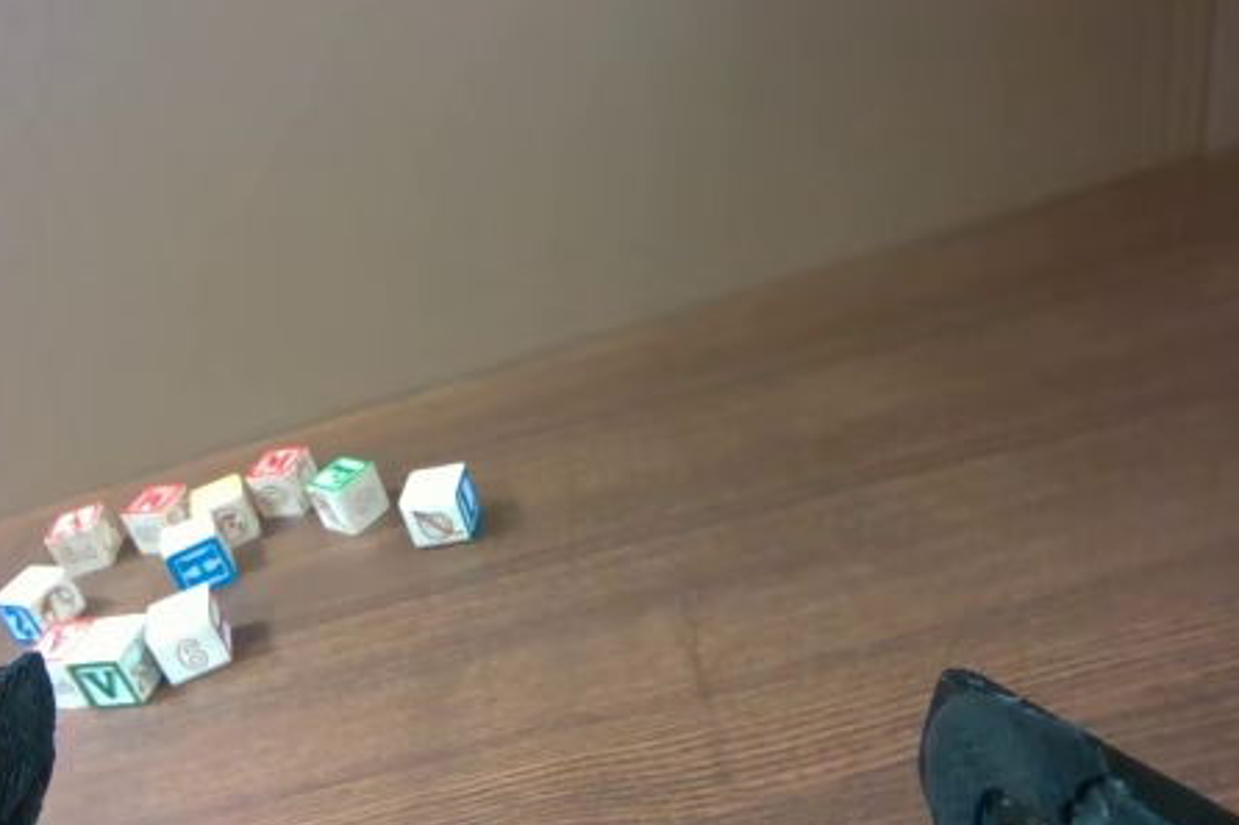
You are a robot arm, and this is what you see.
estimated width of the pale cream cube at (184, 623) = 34 millimetres
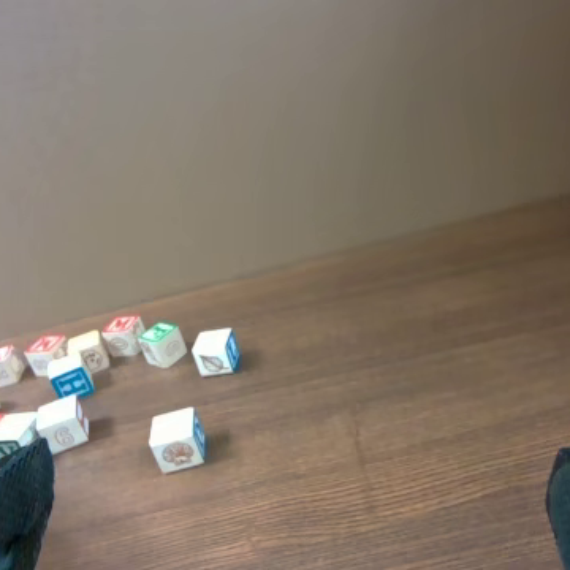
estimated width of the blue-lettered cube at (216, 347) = 38 millimetres
